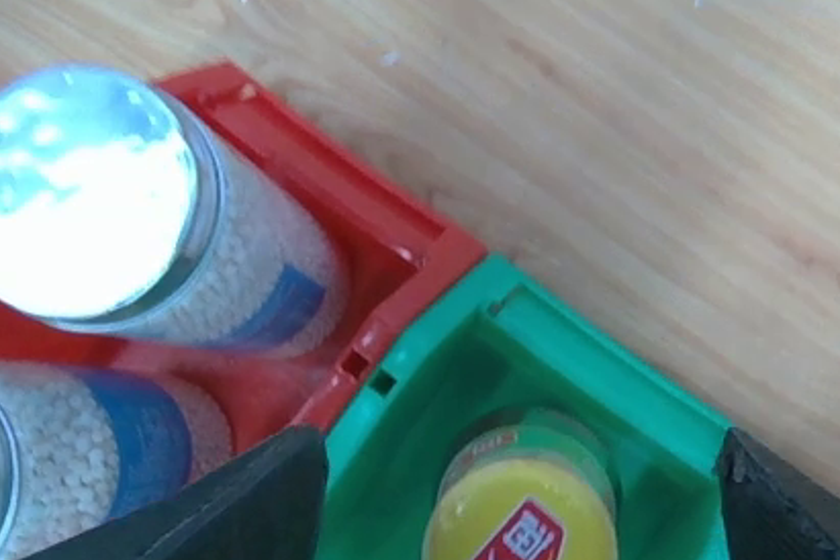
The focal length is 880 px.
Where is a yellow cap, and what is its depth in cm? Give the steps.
Location: (522, 526)
Edge pixels: (424, 555), (616, 555)
Size in the image = 616 - 424 = 192 px
Real size ≈ 5.6 cm
Depth = focal length · real size / size in the image = 880 · 5.6 / 192 = 25.7 cm
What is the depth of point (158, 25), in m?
0.350
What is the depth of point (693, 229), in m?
0.346
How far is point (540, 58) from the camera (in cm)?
35.0
